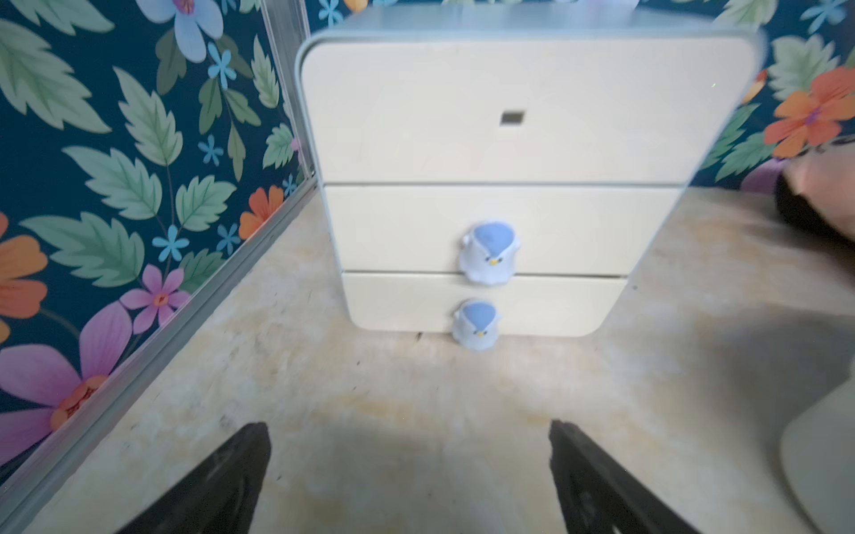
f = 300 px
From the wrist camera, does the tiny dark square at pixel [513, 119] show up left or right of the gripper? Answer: right
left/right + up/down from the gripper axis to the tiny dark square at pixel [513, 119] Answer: 1.6 in right and 3.3 in up
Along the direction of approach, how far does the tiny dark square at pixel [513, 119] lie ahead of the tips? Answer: ~2.8 in
